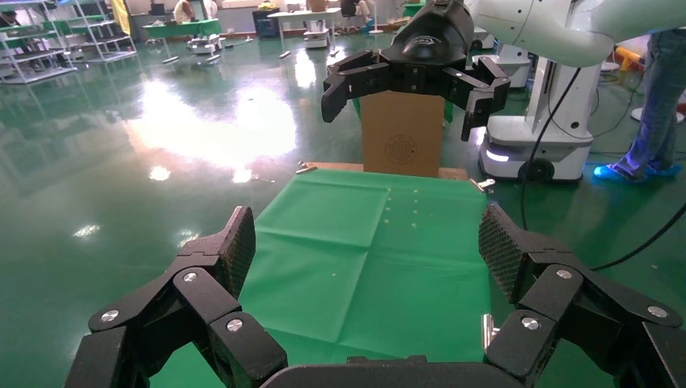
Q: distance between the spot at x=400, y=187 and the spot at x=417, y=128, in m? Format: JSON
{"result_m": 0.8}
The spot at x=146, y=248 vs the spot at x=462, y=259: is the first one farther from the camera? Format: JSON
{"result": true}
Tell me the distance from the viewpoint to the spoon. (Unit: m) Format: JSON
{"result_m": null}
